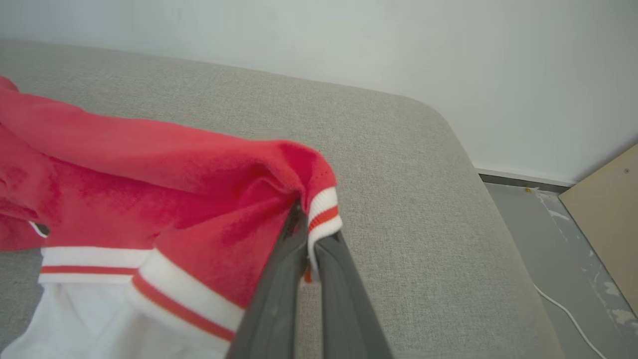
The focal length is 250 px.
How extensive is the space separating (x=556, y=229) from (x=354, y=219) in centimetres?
96.6

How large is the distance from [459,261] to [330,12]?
1.588 feet

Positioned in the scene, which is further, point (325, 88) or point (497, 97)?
point (497, 97)

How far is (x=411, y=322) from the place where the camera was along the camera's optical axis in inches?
7.66

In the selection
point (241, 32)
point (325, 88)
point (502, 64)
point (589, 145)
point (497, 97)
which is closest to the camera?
point (325, 88)

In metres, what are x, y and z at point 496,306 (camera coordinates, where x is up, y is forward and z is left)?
(-0.100, 0.220, -0.164)

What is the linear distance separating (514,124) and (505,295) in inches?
24.98

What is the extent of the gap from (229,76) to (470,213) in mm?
362

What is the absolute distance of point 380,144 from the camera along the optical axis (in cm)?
31.6

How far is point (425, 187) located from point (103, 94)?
1.251 feet

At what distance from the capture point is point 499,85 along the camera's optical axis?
57.3 cm

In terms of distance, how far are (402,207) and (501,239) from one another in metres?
0.128

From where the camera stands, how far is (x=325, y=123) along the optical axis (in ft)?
1.032

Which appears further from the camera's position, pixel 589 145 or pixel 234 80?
pixel 589 145

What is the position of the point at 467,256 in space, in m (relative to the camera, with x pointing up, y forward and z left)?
(-0.058, 0.244, -0.150)

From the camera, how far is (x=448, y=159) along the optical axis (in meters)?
0.344

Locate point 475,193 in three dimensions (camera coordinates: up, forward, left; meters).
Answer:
(0.007, 0.313, -0.201)

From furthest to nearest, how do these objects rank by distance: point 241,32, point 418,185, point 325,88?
point 241,32 > point 325,88 > point 418,185

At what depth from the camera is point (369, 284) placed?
0.668 feet

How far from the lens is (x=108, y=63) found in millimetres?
304

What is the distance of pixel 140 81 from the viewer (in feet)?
0.954

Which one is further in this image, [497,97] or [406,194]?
[497,97]

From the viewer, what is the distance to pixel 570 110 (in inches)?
24.40
